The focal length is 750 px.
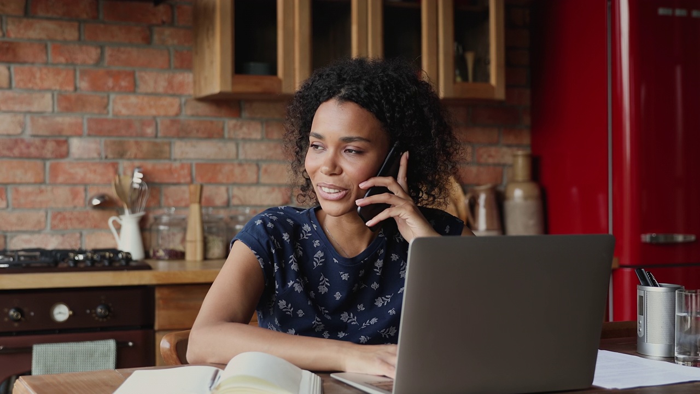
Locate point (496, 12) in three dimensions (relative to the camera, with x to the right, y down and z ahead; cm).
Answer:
(58, -73, 298)

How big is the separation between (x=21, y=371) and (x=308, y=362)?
1435 millimetres

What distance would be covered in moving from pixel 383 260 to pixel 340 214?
163 mm

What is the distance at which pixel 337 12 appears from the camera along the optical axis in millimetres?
2787

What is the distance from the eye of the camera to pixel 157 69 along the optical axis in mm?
2871

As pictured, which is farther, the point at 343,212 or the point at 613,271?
the point at 613,271

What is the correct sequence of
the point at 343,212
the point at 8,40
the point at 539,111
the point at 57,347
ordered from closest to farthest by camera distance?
the point at 343,212 < the point at 57,347 < the point at 8,40 < the point at 539,111

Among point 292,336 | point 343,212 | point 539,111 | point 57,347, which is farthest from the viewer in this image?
point 539,111

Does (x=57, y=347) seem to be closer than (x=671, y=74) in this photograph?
Yes

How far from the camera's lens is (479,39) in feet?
9.82

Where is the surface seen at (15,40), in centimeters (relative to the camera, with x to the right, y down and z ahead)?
(-120, -56, 269)

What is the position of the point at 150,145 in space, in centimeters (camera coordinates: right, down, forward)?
(-76, -20, 287)

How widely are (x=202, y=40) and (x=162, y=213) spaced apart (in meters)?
0.67

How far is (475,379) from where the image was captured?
0.92 meters

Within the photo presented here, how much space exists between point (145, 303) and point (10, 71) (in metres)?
1.04

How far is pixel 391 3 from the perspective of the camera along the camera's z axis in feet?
9.34

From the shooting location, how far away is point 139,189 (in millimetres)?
2842

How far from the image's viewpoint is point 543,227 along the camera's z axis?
318 cm

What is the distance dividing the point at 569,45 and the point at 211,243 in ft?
5.35

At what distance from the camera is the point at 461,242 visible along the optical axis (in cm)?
86

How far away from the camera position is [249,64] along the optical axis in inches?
106

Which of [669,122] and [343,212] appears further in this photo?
[669,122]

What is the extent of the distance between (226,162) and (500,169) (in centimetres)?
121
